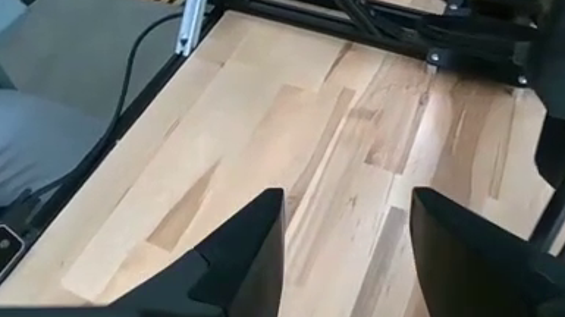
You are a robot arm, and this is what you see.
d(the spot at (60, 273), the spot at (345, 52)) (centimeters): 42.0
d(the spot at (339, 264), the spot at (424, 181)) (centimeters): 13.2
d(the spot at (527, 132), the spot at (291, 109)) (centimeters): 27.7
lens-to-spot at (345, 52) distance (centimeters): 62.9
